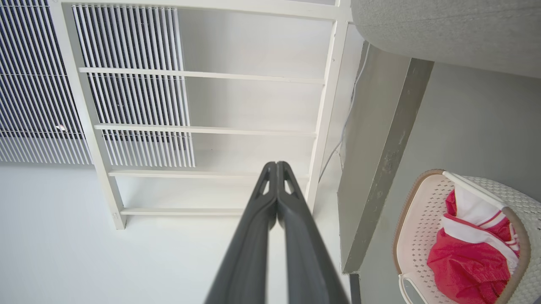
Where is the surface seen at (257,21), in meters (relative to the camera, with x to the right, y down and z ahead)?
(-0.055, -0.527, 0.844)

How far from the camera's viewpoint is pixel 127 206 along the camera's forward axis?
927 mm

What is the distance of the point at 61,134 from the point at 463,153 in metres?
1.524

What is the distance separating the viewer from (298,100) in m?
0.989

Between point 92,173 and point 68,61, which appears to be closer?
point 68,61

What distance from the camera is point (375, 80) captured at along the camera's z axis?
0.734 meters

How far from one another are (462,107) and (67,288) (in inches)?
59.83

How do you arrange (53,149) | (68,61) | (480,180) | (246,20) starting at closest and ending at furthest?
(480,180)
(68,61)
(246,20)
(53,149)

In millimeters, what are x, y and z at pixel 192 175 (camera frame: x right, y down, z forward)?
(-313, 103, 820)

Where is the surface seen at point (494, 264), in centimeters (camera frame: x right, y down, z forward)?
(39.3, 20.4, 33.8)

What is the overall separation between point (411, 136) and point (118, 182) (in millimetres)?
1214

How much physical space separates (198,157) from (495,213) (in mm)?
1048

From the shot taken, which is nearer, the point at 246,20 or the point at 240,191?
the point at 246,20

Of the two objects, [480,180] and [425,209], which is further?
[425,209]

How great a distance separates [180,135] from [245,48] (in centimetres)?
45.9

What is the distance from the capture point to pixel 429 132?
0.573 m

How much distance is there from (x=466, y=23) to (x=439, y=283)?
0.502 meters

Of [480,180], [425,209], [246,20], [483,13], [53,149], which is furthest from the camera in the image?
[53,149]

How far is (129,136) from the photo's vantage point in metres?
0.788

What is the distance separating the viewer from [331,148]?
104.9 centimetres

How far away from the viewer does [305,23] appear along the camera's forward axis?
85.3cm

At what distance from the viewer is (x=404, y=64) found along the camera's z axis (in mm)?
580

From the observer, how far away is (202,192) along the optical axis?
38.73 inches
